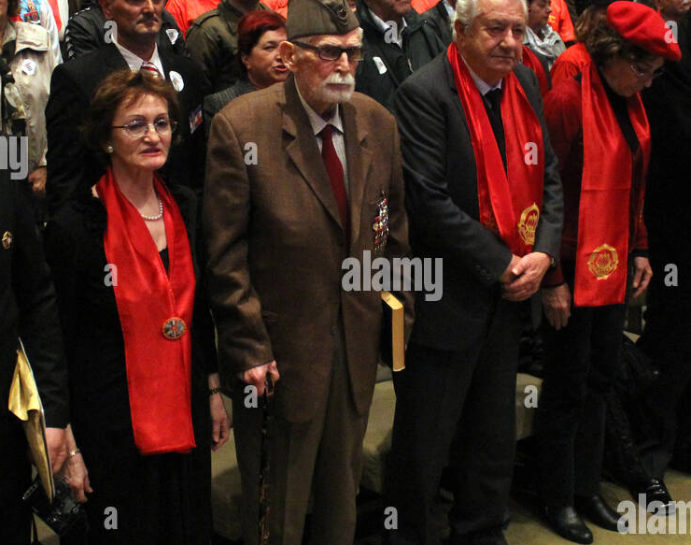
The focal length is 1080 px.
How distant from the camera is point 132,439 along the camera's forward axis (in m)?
2.57

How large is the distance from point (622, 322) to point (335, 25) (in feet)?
5.15

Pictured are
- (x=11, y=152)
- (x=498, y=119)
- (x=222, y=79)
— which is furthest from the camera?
(x=222, y=79)

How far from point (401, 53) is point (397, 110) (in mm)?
1419

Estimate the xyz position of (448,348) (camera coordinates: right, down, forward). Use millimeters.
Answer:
(309, 226, 3204)

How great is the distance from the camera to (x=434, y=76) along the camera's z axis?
10.7 feet

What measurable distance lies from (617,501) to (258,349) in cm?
185

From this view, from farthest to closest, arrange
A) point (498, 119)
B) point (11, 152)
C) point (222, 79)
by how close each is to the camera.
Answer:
point (222, 79), point (498, 119), point (11, 152)

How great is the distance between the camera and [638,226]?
146 inches

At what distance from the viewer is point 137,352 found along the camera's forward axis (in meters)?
2.57

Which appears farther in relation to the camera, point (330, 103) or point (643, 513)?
point (643, 513)

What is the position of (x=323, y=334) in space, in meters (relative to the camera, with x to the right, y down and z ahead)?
(-0.06, 0.16, 2.83)

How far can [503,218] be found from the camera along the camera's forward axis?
326 cm

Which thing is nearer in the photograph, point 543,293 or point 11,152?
point 11,152

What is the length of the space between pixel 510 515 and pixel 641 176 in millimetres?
1281

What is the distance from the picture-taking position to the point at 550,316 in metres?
3.51

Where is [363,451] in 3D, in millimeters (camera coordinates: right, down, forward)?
(61, 598, 3570)

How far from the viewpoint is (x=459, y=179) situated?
3.24 meters

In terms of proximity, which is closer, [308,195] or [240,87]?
[308,195]

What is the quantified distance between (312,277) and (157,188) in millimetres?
452

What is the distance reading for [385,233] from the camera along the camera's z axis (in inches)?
117

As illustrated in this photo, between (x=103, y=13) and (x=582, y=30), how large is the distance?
5.34 ft

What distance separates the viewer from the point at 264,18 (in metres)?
3.51
